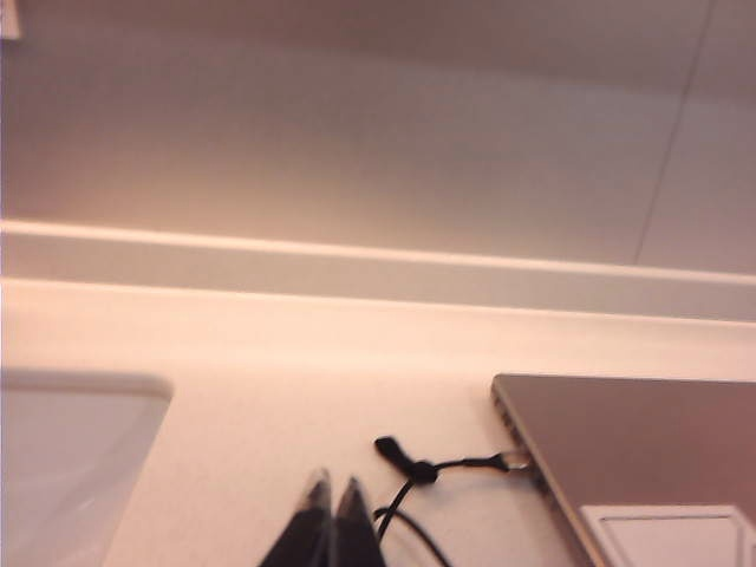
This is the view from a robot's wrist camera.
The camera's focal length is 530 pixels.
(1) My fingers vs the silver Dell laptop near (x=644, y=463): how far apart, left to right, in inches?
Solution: Probably 6.3 inches to the right.
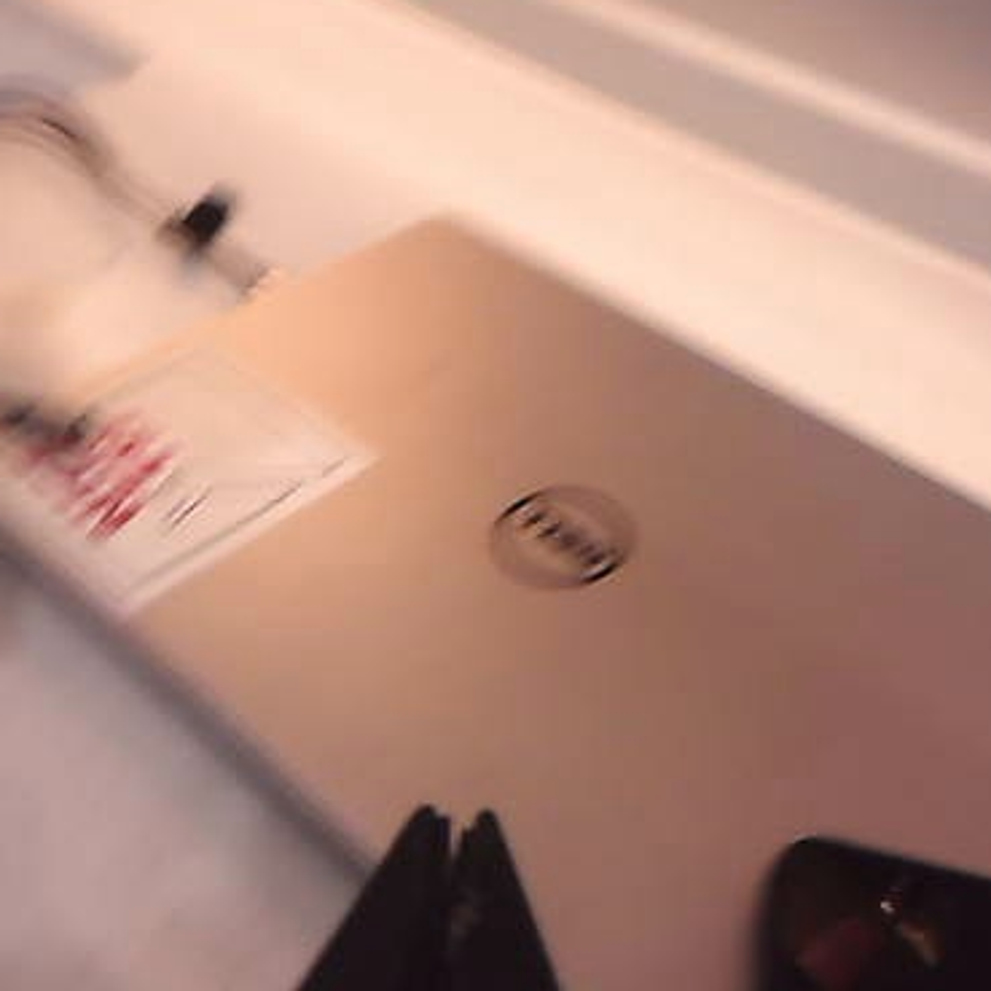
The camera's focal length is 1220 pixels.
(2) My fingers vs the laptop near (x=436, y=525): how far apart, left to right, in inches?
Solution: Probably 1.5 inches to the left.
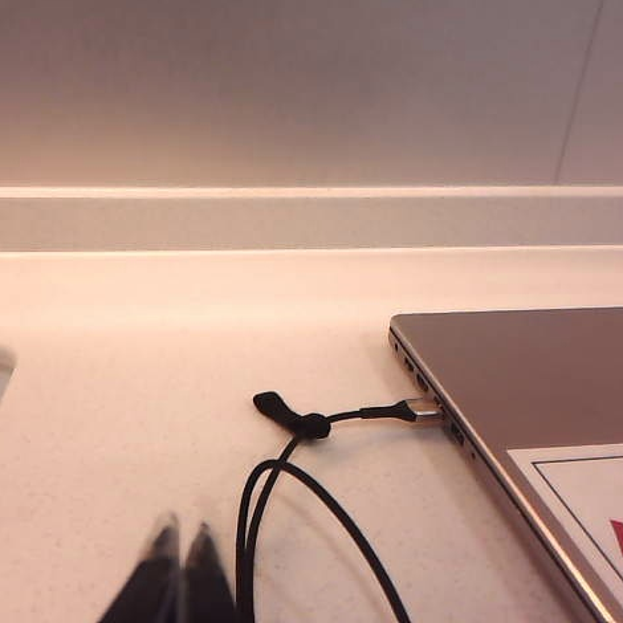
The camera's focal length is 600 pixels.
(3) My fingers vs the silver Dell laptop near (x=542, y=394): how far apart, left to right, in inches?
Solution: Probably 6.2 inches to the right.
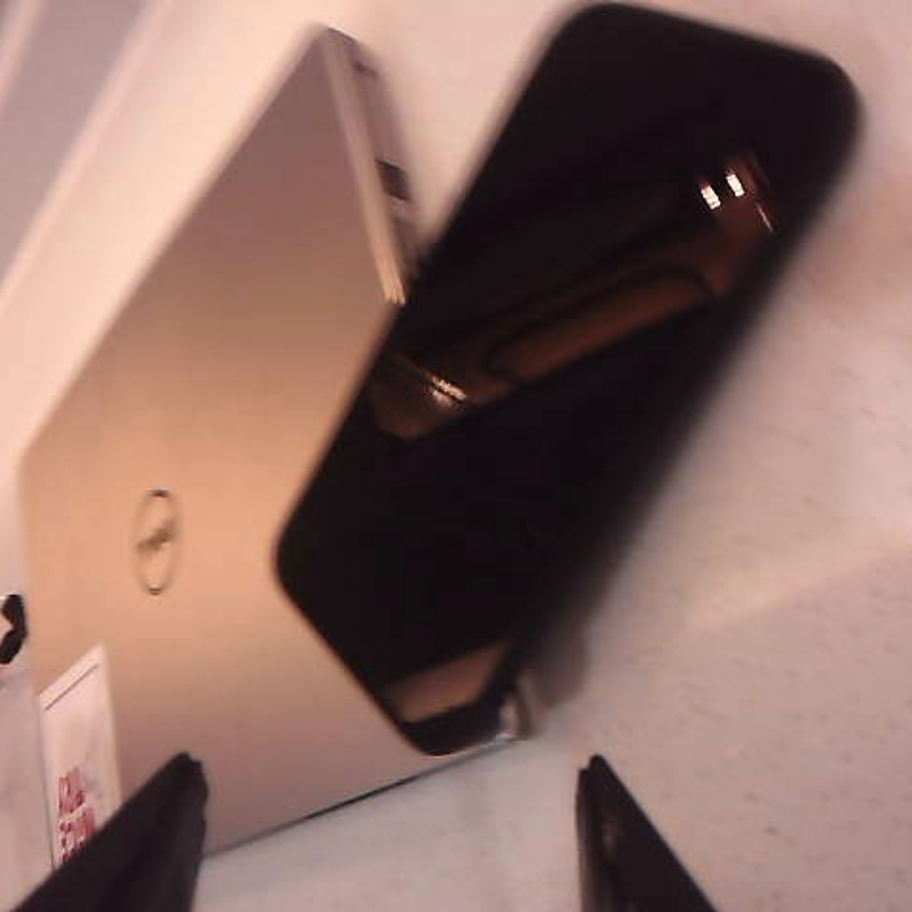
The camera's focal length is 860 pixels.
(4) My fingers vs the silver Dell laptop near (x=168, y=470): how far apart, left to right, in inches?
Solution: Probably 4.4 inches to the left.
